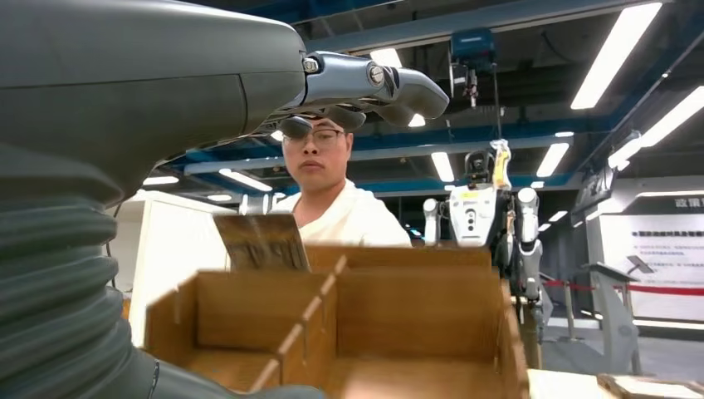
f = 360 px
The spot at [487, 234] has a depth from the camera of 6.0 feet.
